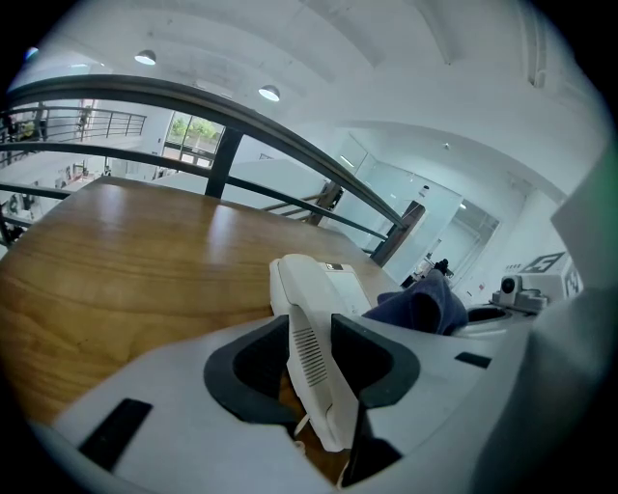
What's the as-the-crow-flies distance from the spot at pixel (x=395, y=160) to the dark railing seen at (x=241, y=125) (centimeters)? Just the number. 537.9
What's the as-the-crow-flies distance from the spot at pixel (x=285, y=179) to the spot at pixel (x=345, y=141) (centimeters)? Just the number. 291.1
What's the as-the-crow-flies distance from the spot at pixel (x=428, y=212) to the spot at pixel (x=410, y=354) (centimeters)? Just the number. 490.3
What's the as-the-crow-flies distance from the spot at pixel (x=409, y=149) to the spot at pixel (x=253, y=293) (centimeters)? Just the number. 513.7
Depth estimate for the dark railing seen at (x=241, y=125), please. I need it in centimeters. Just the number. 35.1
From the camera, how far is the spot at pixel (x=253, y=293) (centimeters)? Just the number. 22.0
